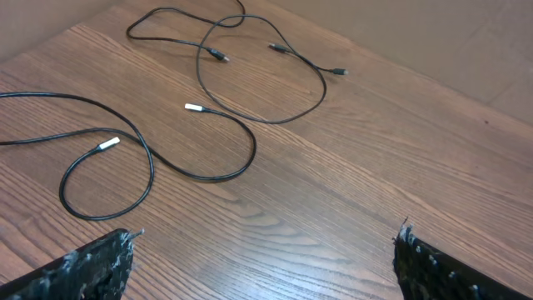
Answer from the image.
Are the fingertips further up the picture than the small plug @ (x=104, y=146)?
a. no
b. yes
a.

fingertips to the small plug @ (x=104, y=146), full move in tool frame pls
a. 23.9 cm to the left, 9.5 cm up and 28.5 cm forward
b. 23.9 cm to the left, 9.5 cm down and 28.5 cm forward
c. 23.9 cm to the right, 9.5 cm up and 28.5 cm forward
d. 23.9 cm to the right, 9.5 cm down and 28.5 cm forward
b.

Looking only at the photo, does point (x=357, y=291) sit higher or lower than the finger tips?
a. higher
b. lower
b.

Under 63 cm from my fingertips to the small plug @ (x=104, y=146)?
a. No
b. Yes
b.

